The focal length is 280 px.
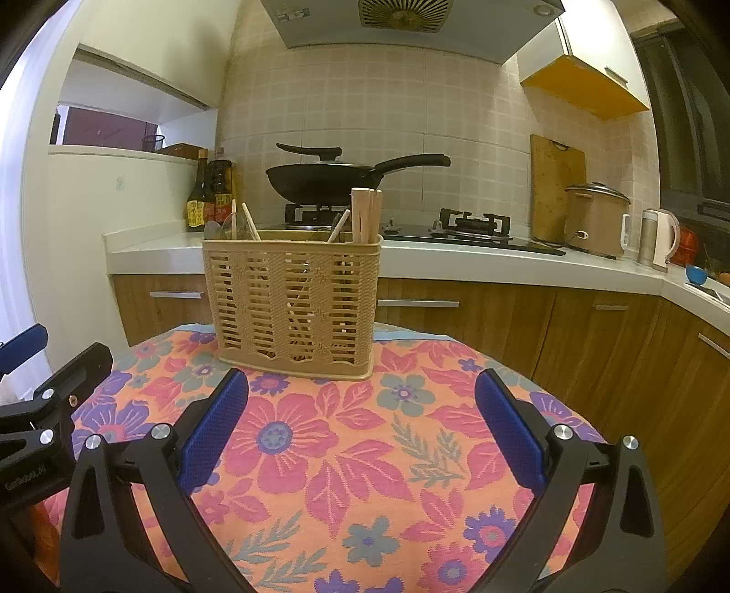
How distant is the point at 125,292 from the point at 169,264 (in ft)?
0.626

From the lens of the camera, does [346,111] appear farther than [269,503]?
Yes

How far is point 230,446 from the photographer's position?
18.9cm

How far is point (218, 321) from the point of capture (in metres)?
0.288

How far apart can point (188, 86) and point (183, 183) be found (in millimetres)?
361

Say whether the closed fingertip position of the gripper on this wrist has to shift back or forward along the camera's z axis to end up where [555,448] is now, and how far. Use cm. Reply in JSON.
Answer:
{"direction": "back", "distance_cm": 7.4}

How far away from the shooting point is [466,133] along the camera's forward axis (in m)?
0.897

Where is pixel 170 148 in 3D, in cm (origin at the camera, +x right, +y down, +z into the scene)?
(-67.3, -52.0, 70.5)

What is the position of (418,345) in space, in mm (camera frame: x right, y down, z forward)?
(72, 65, 365)

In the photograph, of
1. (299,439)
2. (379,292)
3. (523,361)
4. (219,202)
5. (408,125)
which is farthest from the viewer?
(408,125)

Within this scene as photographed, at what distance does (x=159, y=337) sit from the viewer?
1.100ft

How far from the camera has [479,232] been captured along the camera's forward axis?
685mm

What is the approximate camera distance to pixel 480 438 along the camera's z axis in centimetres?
21.0

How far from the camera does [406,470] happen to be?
0.183 metres

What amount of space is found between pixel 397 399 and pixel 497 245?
42.5 cm

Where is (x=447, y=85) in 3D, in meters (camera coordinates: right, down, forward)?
(0.327, -0.825, 0.833)

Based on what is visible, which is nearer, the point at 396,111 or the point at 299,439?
the point at 299,439

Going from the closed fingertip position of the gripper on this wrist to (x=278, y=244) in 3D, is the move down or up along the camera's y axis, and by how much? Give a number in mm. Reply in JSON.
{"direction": "up", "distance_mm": 85}

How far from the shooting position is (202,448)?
0.212 feet

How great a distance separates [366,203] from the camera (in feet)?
0.715

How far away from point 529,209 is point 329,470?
3.868 ft

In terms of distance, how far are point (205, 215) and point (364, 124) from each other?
64.5 centimetres

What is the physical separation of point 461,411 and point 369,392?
9.5cm

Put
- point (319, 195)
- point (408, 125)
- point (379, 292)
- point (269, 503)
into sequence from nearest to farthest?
point (269, 503), point (379, 292), point (319, 195), point (408, 125)

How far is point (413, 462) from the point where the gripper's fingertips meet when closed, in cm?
11.8

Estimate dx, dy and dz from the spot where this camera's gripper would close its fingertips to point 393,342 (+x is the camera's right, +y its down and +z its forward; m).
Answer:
(0.040, 0.025, 0.243)

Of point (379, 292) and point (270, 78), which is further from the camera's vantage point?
point (270, 78)
